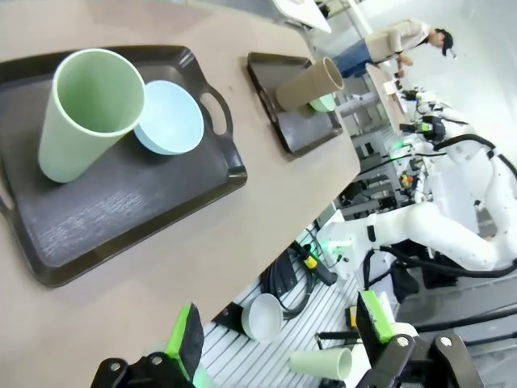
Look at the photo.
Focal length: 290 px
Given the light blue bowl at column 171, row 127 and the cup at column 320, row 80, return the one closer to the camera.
The light blue bowl
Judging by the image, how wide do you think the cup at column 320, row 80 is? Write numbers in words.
Eight centimetres
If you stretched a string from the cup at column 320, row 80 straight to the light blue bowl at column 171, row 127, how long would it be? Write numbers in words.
Forty centimetres
